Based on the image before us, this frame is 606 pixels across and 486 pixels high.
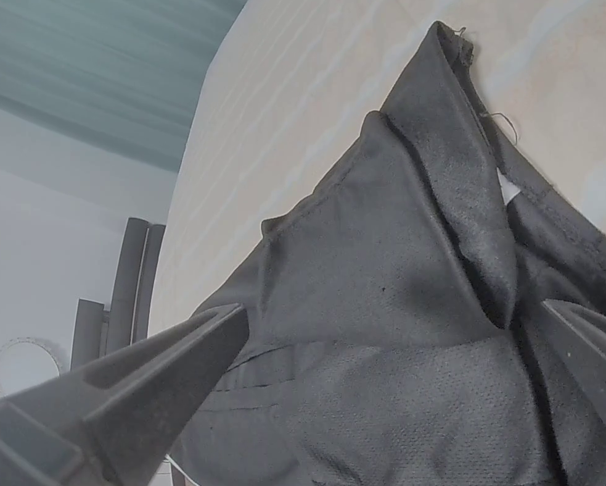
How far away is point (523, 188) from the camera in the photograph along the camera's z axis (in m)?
0.099

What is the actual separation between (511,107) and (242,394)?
284mm

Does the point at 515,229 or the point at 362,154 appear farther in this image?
the point at 362,154

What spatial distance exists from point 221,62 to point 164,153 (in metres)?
1.556

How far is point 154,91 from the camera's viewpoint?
1829 millimetres

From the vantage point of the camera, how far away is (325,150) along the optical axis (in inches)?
9.42

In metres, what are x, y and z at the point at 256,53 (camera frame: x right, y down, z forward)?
(-0.107, -0.355, 0.557)

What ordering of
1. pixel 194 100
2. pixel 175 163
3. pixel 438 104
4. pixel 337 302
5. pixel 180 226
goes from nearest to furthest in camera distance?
pixel 438 104
pixel 337 302
pixel 180 226
pixel 194 100
pixel 175 163

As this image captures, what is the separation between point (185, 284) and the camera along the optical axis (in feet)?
1.912

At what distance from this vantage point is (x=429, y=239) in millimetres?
118

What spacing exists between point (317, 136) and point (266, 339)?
0.159m

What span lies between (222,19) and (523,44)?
5.661ft

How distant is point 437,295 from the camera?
0.114 meters

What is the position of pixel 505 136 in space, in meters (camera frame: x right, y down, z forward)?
(0.081, -0.040, 0.107)

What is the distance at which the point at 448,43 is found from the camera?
4.84 inches

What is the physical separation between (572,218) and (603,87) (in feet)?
0.170

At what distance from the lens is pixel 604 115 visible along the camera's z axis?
2.87 inches

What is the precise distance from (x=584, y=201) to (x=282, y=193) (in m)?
0.241

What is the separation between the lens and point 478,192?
4.13 inches

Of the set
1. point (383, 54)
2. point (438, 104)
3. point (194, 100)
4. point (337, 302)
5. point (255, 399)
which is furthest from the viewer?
point (194, 100)

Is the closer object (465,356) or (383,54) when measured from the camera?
(465,356)

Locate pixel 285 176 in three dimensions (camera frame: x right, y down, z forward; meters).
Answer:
(-0.017, -0.060, 0.295)

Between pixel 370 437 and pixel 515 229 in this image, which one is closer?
pixel 515 229
